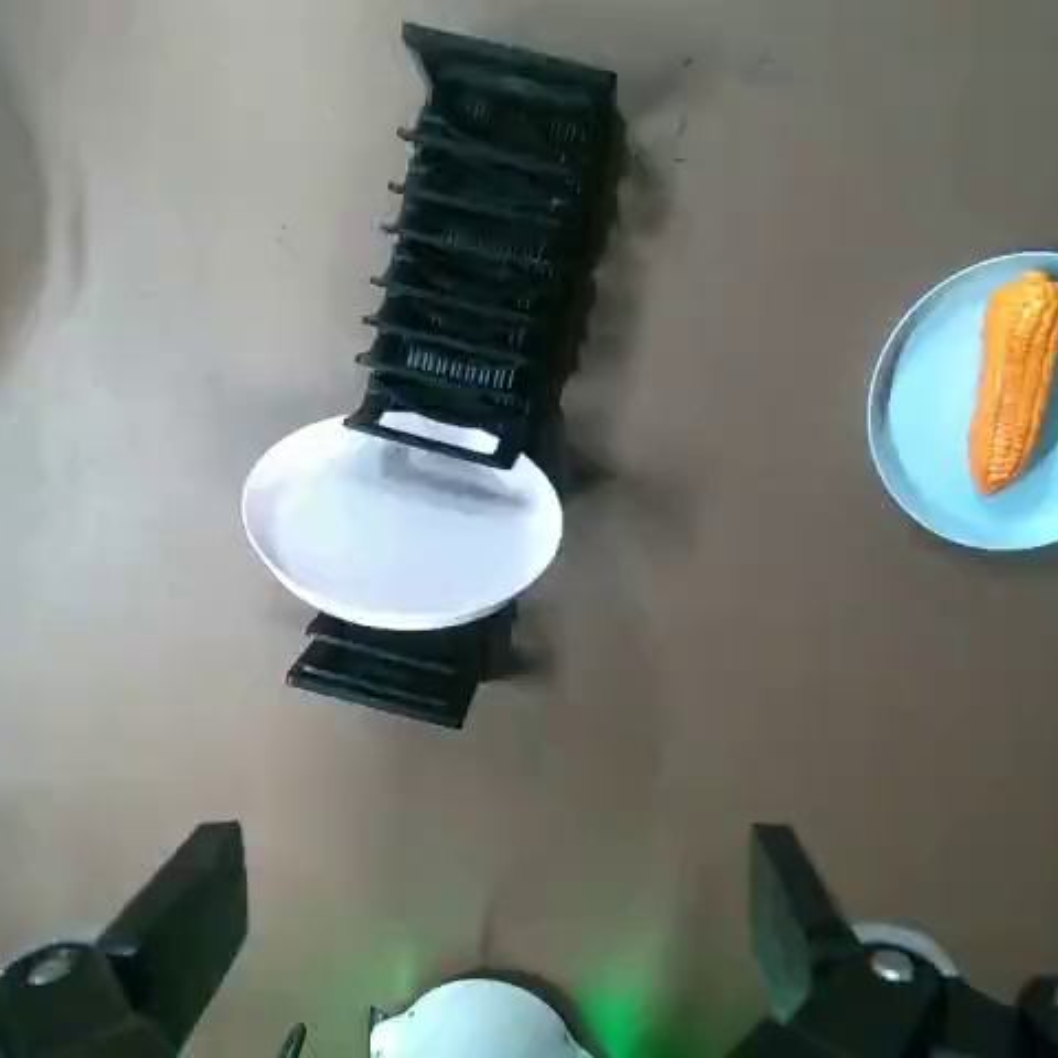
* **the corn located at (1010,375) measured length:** 12.8 centimetres
